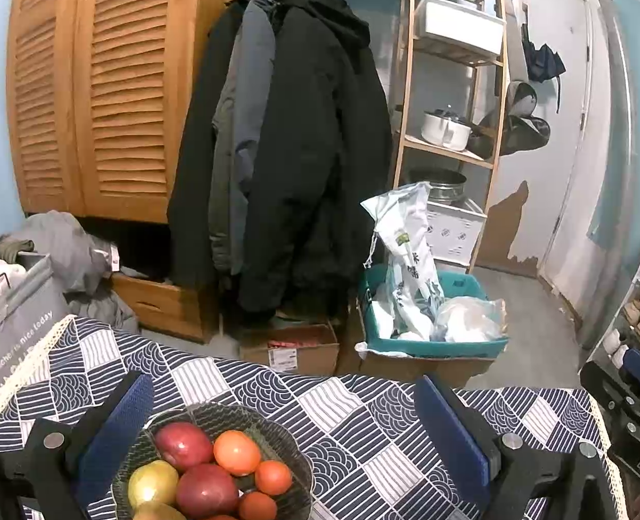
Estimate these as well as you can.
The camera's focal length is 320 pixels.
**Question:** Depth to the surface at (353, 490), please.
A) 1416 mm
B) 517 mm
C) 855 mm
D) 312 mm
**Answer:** D) 312 mm

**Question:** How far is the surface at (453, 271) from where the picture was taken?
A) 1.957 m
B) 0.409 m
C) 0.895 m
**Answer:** C) 0.895 m

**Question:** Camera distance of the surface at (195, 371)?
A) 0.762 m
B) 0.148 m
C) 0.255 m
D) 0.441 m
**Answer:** D) 0.441 m

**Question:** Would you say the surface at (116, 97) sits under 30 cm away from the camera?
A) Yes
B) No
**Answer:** B) No

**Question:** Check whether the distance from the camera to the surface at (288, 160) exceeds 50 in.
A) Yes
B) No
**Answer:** B) No

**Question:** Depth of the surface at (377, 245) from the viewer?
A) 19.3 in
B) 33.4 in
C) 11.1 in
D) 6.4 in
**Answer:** B) 33.4 in

